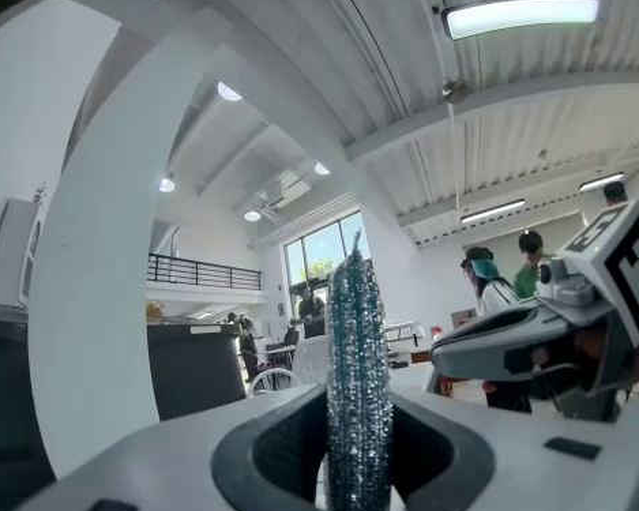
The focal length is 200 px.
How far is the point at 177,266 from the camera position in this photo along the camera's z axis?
5551 millimetres

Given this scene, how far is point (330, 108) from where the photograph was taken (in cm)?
159.6

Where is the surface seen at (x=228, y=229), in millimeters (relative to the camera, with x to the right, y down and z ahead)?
(-3213, -938, 7027)

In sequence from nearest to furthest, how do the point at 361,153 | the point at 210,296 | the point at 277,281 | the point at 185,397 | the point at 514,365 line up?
the point at 514,365
the point at 185,397
the point at 361,153
the point at 210,296
the point at 277,281

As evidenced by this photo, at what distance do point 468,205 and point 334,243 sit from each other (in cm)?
401.3

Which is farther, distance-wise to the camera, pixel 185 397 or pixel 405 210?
pixel 405 210

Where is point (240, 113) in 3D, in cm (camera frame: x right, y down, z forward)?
(-185.9, -324.2, 416.4)

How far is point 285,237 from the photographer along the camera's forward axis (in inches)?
288.82

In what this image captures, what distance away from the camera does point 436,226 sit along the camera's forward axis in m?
4.098

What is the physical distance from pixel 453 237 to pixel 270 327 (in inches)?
248.24

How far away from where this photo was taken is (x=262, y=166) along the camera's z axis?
5723 millimetres

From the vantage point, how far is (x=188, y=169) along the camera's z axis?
539.3 cm

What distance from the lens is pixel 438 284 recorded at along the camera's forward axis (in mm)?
4325

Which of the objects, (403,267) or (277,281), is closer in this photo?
(403,267)

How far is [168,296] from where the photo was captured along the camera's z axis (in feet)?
16.925

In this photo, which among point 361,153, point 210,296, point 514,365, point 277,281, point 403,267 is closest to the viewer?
point 514,365

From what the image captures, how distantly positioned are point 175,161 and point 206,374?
6450mm

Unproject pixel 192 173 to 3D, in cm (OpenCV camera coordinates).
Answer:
(-380.4, -247.4, 558.8)

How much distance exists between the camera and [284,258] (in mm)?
7260

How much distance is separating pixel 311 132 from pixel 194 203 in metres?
5.938

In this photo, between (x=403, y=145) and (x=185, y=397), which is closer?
(x=185, y=397)

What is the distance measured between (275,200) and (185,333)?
589.4 cm

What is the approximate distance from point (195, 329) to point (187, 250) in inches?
245.70
